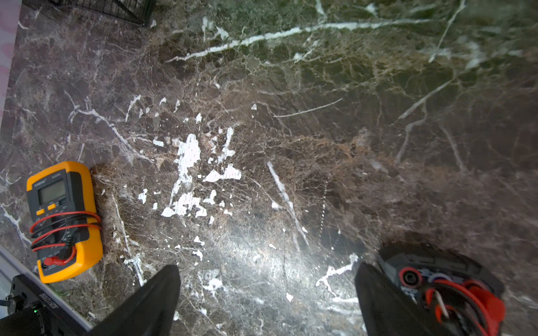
How far does the hand have to reach forward to get level with the yellow multimeter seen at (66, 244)? 10.2 cm
left/right distance from the fingertips to the yellow multimeter 24.6 cm to the left
